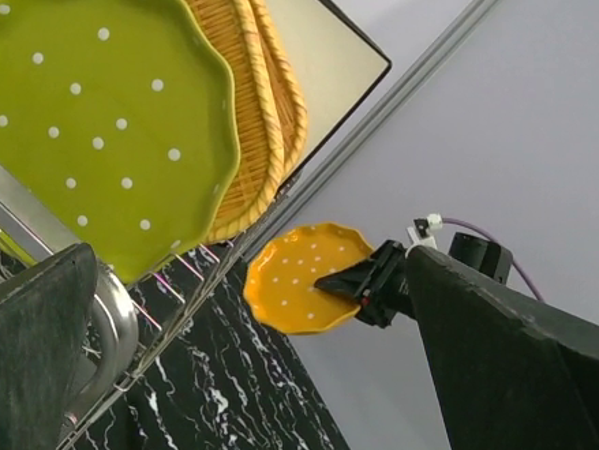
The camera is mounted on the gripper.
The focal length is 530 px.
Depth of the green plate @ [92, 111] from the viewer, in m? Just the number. 0.322
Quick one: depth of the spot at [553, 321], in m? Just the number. 0.095
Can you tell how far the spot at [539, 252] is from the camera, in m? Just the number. 0.877
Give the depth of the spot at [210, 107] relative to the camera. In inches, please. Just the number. 12.2
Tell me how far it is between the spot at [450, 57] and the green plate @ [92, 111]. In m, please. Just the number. 0.844
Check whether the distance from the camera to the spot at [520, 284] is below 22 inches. no
